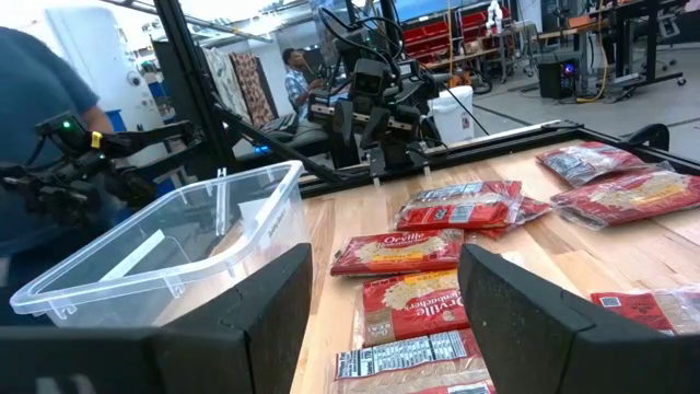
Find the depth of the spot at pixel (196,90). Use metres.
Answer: 0.698 meters
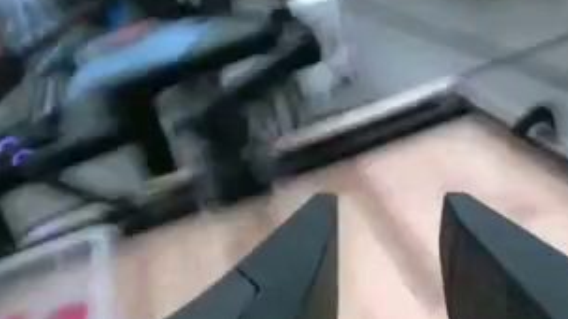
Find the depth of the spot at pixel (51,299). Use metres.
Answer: 0.607 meters
